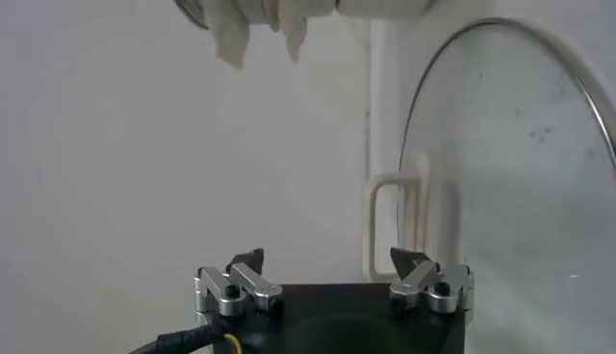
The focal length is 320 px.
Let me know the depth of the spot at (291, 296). 16.7 cm
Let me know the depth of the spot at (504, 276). 19.0 cm
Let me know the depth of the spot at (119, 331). 67.7 cm
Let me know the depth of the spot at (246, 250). 65.0 cm
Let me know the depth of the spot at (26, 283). 67.1 cm
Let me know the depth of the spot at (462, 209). 24.4 cm
